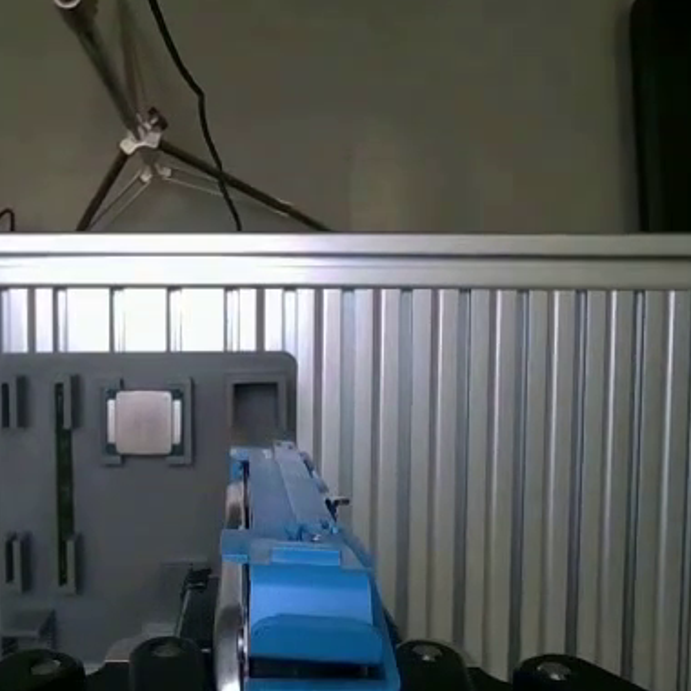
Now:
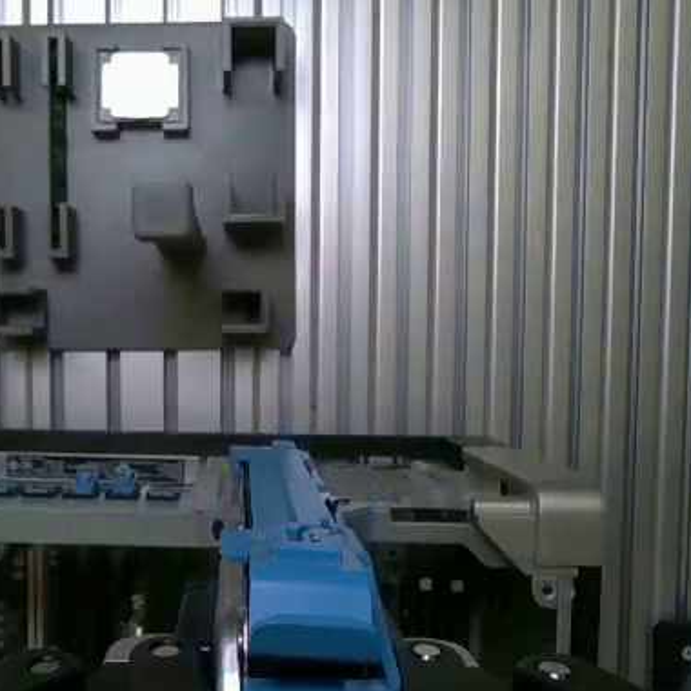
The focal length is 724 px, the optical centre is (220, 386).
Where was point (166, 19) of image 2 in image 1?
[169, 347]
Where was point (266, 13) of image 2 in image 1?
[268, 345]
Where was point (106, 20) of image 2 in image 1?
[110, 349]
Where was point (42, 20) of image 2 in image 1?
[48, 348]
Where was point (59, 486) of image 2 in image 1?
out of view
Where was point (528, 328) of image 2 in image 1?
[523, 647]
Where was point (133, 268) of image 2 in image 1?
[138, 591]
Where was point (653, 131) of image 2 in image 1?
[647, 455]
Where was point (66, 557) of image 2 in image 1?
out of view
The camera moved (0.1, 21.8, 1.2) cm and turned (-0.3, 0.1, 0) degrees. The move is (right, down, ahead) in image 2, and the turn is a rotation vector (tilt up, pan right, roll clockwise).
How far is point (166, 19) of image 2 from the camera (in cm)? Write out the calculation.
Same point in image 1: (169, 347)
Lens distortion: small
Corrected for the turn = (169, 347) rotated by (0.3, -0.1, 0) degrees = (168, 343)
Shift in y = 343 - 19 = 324 px
Pixels from centre = 343 - 386 = -43 px
Depth = (focal length · move down - pixels from centre · move ahead) / shift = (724 · 21.8 - (-43) · 1.2) / 324 = (15783.2 - (-51.6)) / 324 = 15834.8 / 324 = 48.9 cm
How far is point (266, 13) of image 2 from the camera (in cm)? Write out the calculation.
Same point in image 1: (268, 345)
Lens distortion: small
Corrected for the turn = (268, 345) rotated by (0.3, -0.1, 0) degrees = (267, 341)
Shift in y = 341 - 13 = 328 px
Pixels from centre = 341 - 386 = -45 px
Depth = (focal length · move down - pixels from centre · move ahead) / shift = (724 · 21.8 - (-45) · 1.2) / 328 = (15783.2 - (-54)) / 328 = 15837.2 / 328 = 48.3 cm
